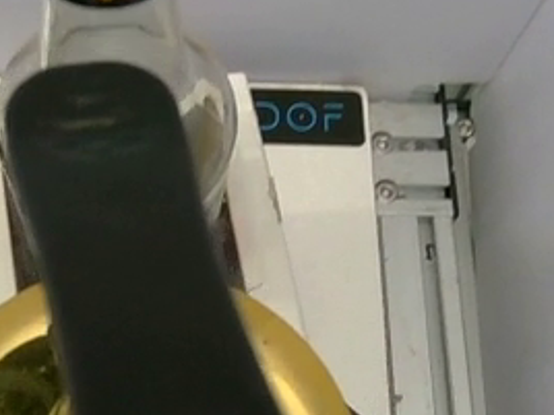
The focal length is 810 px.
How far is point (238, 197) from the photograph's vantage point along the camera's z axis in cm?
27.6

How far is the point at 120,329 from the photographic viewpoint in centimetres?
7.8

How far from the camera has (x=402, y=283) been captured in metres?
0.433

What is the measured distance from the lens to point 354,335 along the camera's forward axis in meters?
0.409

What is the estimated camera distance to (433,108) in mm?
483

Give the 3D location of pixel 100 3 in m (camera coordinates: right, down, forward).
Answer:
(-0.033, -0.037, 0.151)

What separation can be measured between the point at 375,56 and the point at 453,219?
98 millimetres

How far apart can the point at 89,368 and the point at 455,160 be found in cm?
41.8

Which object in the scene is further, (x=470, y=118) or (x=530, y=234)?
(x=470, y=118)

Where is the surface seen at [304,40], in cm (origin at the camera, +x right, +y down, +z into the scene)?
(1.3, -8.4, 43.0)

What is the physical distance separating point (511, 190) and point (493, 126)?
44 millimetres

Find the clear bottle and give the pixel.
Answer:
[203, 118]

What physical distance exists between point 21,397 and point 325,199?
1.166ft

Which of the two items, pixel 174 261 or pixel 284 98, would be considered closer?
pixel 174 261

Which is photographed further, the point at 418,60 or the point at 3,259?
the point at 418,60

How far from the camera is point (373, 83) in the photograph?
0.469 metres

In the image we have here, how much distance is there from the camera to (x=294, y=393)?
3.57 inches

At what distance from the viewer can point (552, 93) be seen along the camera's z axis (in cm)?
39.6
